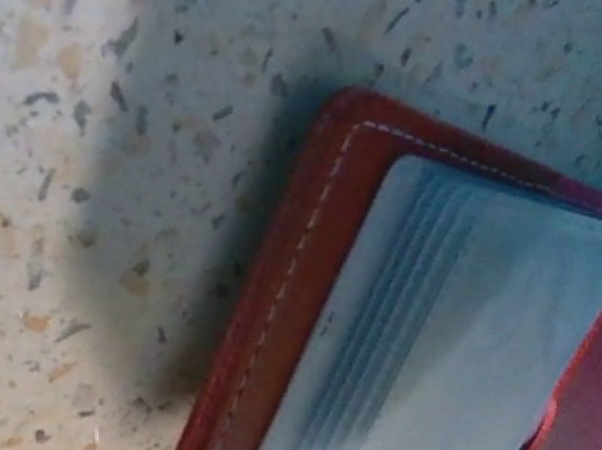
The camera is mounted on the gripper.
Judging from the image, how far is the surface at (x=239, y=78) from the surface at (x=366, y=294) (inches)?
That's roughly 1.2 inches.

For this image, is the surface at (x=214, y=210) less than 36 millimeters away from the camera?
nope

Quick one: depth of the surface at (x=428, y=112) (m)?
Around 0.098 meters.

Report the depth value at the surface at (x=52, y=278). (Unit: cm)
Looks like 6.8 centimeters.

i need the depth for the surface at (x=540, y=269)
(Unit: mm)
Approximately 113 millimeters.

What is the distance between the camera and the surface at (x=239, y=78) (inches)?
I'd say 2.9 inches.

